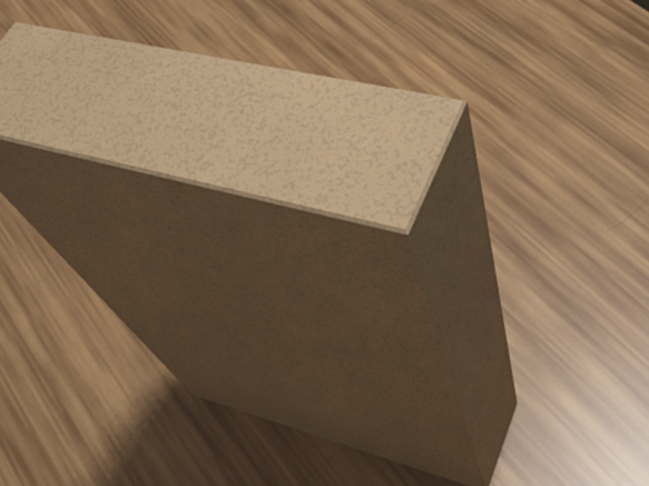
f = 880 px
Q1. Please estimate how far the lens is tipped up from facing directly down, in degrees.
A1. 36 degrees

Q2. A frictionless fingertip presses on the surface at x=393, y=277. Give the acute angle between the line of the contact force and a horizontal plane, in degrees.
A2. 0 degrees

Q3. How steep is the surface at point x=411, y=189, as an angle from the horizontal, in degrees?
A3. 0 degrees

